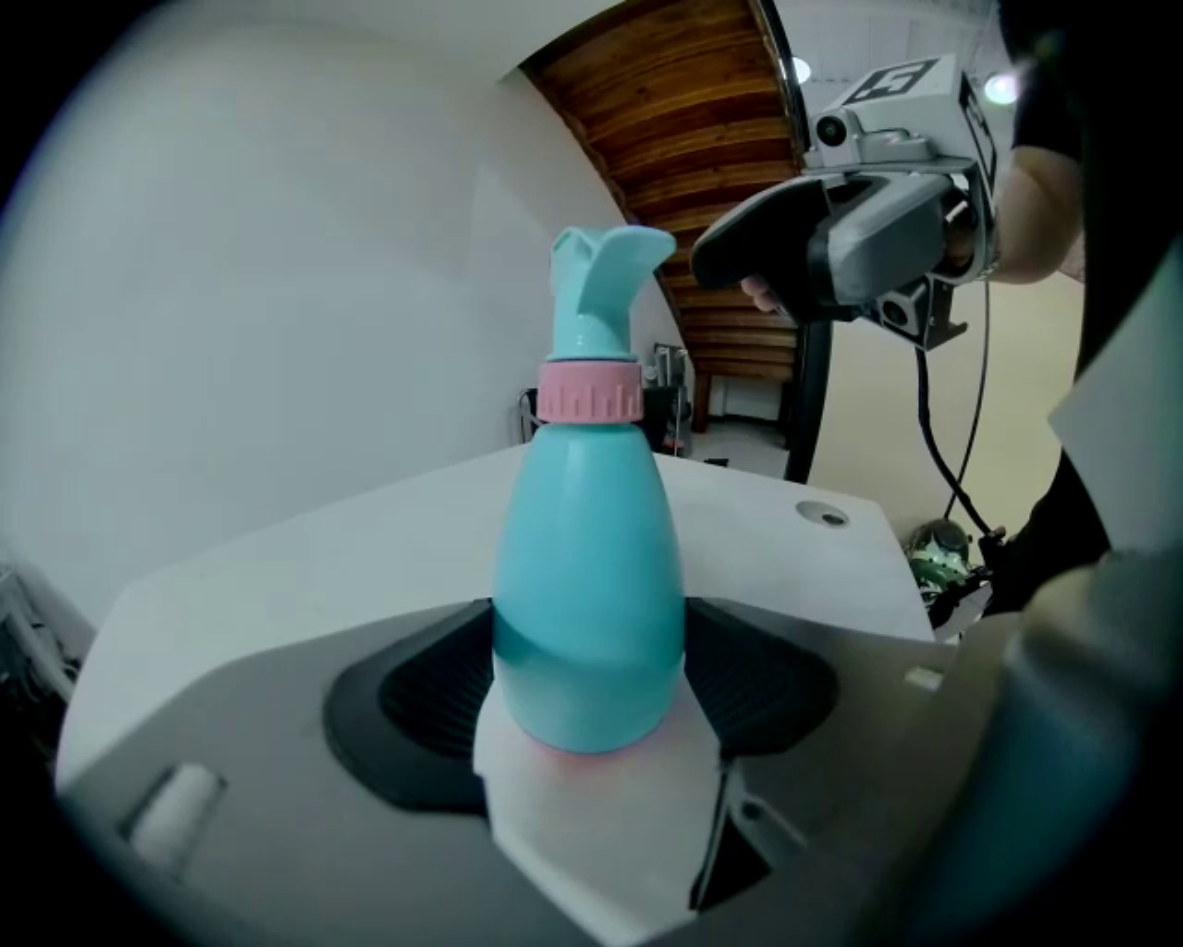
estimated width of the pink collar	1.5 centimeters
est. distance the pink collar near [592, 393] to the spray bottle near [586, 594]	4.8 centimeters
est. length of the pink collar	2.6 centimeters
